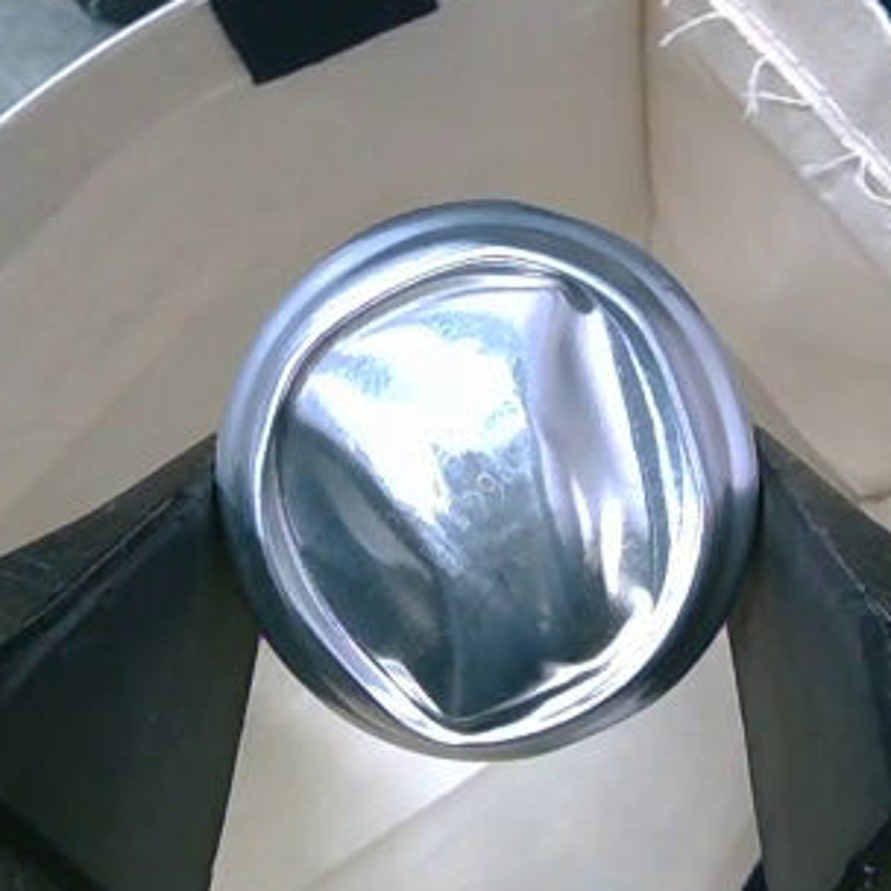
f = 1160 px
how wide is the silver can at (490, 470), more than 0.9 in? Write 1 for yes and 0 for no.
1

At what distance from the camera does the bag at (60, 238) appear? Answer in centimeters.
about 21.8 cm

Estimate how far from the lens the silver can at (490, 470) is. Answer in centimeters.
about 11.3 cm

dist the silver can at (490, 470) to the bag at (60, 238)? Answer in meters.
about 0.138 m

